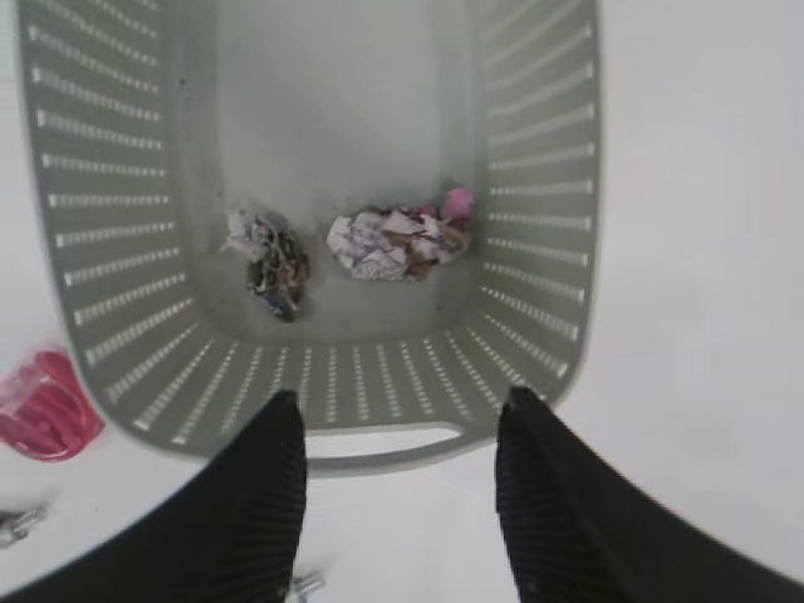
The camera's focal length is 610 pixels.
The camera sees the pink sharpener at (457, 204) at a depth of 10 inches.
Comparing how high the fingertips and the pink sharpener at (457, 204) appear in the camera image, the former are lower.
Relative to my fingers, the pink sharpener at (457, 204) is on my right.
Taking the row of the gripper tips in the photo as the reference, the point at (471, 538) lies below it.
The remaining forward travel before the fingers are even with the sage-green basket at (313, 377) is 4 inches.
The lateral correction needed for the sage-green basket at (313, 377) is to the left.
